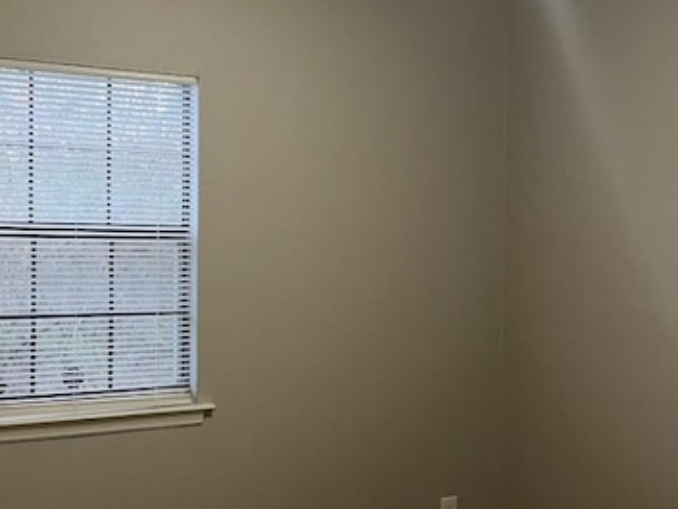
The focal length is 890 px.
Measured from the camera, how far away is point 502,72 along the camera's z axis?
382 cm

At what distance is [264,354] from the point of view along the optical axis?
10.9ft

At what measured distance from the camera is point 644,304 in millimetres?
3206

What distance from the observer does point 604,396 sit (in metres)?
3.36

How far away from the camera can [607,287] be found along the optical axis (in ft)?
11.0

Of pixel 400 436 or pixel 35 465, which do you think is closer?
pixel 35 465

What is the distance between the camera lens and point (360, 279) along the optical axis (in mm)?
3511

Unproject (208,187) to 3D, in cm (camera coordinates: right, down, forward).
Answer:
(-47, -24, 317)

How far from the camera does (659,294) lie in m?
3.15

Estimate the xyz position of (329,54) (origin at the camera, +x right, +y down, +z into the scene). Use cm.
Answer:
(-4, -76, 343)

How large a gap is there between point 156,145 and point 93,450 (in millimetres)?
1085

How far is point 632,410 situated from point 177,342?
163 cm

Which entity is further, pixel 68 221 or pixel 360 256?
pixel 360 256

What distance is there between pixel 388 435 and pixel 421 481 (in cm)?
26

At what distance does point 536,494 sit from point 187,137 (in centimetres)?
199

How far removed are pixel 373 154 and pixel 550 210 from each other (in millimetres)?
724

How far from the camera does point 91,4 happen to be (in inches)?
117

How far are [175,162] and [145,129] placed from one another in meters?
0.16

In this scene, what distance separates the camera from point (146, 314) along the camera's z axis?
3137mm

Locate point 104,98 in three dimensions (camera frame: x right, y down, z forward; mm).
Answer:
(-806, -536, 3022)

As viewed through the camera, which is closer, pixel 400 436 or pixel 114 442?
pixel 114 442
